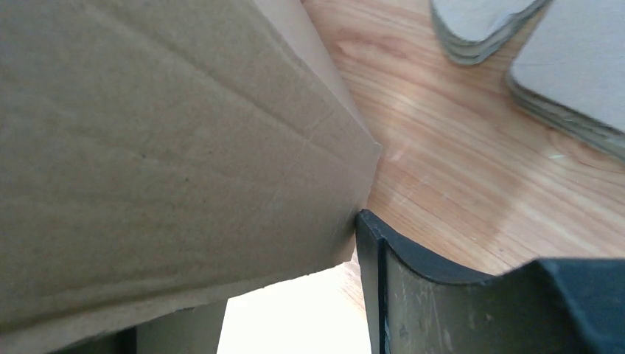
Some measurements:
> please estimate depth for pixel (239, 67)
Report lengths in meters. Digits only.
0.063
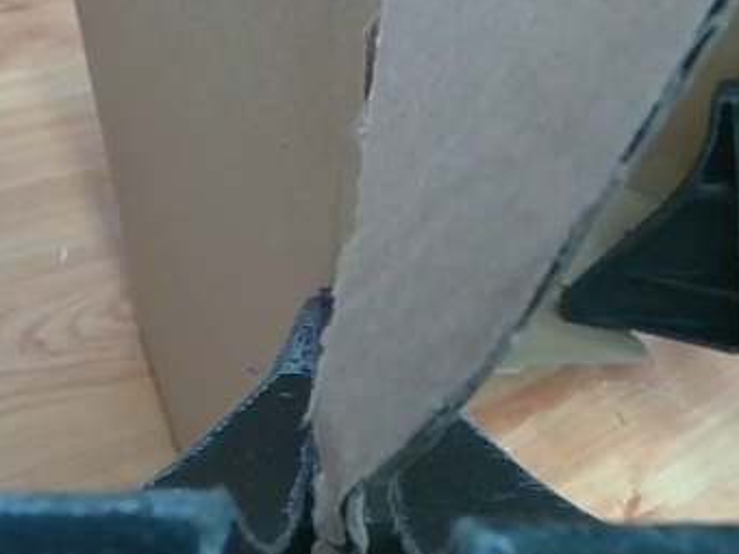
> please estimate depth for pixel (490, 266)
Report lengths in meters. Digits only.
0.069
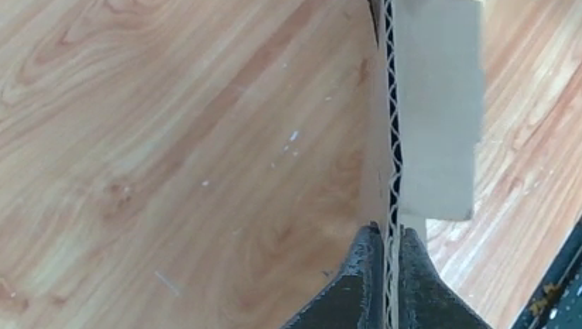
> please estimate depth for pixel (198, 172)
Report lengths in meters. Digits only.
0.437
